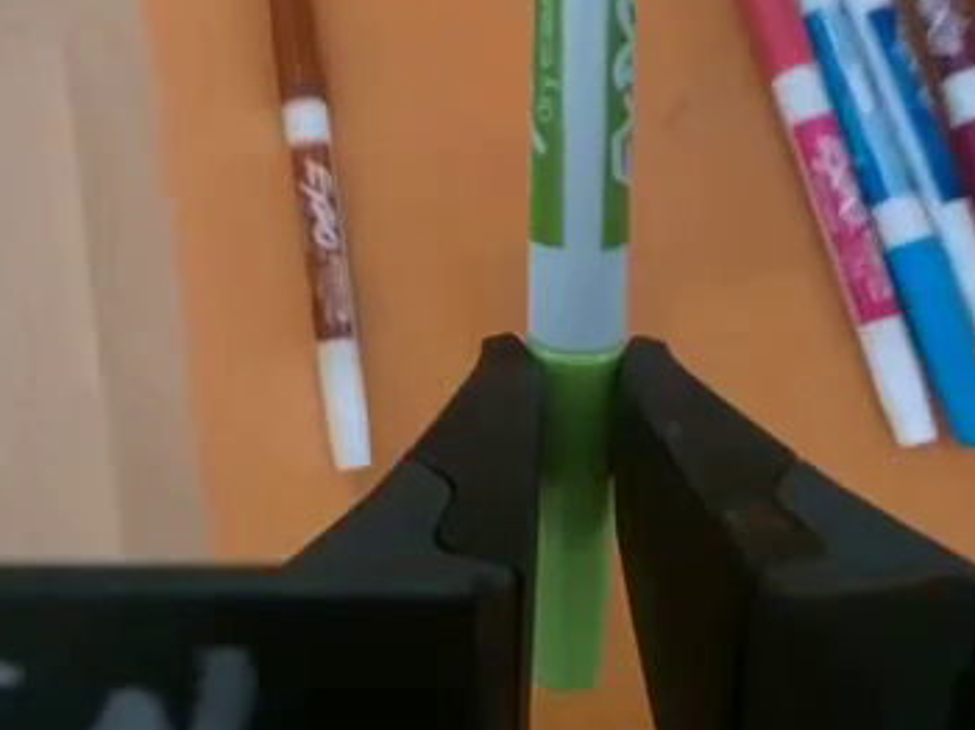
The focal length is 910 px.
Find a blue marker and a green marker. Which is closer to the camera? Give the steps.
Blue marker: at (937, 313), depth: about 19.6 cm
Green marker: at (597, 238), depth: about 9.8 cm
Compare the depths: 9.8 < 19.6
Answer: green marker
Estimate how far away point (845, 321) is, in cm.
21.1
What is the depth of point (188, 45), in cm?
24.1
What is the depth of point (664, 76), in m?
0.226
